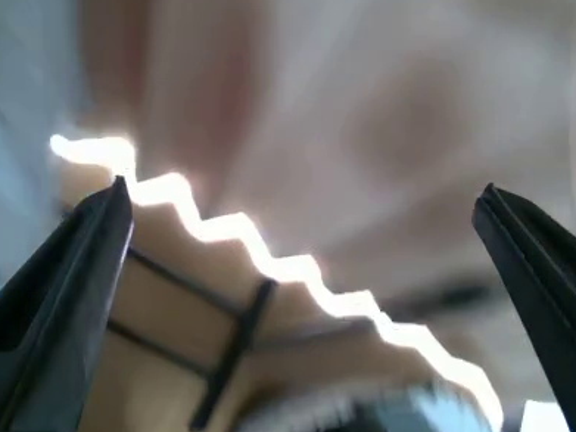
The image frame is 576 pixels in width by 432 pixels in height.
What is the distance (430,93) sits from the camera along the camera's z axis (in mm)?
601

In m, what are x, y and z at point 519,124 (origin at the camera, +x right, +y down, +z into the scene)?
(0.282, -0.111, 0.597)

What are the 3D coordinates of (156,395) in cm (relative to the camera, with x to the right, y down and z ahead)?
(-28.2, 38.6, 101.7)

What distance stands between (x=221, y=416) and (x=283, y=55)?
30.73 inches

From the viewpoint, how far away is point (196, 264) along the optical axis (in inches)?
43.69

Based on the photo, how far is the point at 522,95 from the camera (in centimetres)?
55.5

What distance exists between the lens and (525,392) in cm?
90.2

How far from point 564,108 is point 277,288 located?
758 millimetres

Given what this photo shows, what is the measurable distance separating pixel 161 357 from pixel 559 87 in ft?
2.902

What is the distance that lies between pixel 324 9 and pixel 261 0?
79mm

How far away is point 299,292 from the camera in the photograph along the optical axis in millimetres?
1179

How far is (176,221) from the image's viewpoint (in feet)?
3.666

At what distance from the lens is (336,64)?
0.627m

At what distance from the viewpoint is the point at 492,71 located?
1.774 feet

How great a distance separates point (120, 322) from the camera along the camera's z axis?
40.20 inches

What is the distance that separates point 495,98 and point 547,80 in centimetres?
5.7

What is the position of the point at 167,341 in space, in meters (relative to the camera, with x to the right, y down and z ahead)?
(-0.267, 0.277, 1.049)

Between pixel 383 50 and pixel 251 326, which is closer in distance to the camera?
pixel 383 50

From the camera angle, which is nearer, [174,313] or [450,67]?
[450,67]

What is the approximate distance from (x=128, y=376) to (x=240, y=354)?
0.249m

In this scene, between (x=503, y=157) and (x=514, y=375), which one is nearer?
(x=503, y=157)
